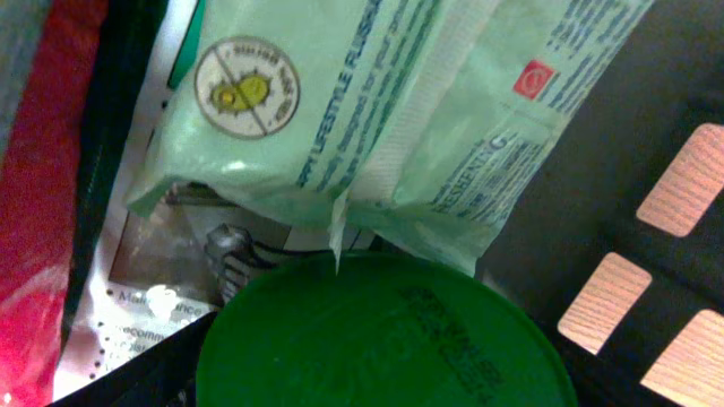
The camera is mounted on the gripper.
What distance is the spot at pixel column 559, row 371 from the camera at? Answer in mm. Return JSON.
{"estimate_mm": 64}

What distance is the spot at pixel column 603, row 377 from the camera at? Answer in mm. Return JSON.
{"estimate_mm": 63}

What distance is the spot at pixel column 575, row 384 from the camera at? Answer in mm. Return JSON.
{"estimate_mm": 66}

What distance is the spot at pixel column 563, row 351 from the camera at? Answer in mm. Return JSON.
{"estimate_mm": 72}

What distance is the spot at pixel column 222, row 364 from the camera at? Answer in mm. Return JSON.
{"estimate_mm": 61}

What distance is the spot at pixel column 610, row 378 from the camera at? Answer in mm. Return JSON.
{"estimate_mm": 62}

